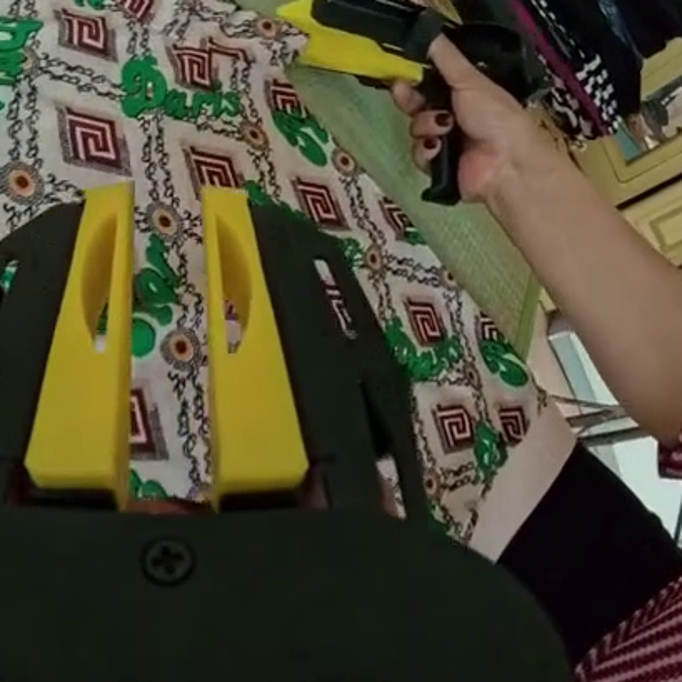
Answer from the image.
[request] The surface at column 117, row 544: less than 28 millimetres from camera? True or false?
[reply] False
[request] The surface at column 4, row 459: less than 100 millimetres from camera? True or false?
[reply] True
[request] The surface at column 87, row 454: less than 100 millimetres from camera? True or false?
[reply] True
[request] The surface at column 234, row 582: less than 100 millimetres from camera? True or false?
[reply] True
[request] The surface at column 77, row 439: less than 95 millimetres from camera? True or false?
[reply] True
